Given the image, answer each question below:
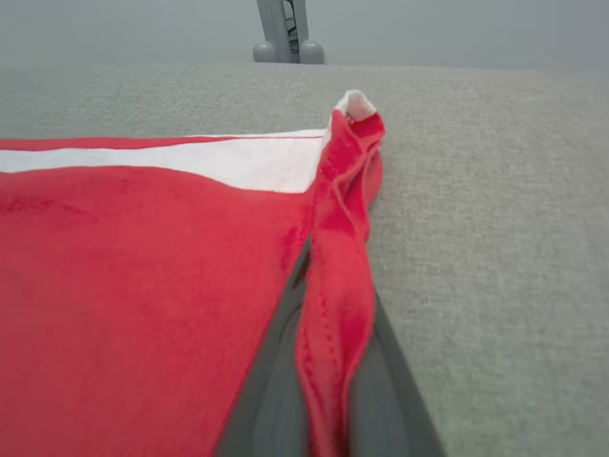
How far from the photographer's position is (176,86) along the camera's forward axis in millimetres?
223

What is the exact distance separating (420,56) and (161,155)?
446 mm

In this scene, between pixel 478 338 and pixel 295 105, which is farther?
pixel 295 105

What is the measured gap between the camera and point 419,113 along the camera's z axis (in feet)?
0.578

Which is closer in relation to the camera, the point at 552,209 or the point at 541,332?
the point at 541,332

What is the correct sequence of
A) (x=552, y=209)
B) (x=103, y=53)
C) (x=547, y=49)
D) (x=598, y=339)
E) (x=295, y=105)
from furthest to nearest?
(x=103, y=53) → (x=547, y=49) → (x=295, y=105) → (x=552, y=209) → (x=598, y=339)

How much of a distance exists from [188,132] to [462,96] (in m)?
0.166

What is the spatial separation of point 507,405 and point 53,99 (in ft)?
1.021

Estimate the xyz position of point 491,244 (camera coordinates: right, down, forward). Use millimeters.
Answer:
(77, 7, 121)

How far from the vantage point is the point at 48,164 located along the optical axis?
6.97 inches

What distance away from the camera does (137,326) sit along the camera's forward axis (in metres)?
0.114

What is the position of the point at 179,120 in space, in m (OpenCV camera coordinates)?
(-0.074, -0.064, 0.190)

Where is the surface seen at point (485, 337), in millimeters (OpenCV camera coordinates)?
(62, 38, 102)

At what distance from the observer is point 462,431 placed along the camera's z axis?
0.088 meters

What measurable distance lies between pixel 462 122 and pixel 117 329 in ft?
0.625

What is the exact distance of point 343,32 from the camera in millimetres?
461

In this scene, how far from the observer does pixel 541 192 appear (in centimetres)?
13.4

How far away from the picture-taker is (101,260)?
0.443ft

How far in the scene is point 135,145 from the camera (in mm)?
179

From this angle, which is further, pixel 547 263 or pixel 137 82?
pixel 137 82

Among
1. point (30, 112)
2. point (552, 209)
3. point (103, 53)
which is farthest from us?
point (103, 53)

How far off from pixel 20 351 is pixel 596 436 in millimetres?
187

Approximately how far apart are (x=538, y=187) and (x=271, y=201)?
4.89 inches
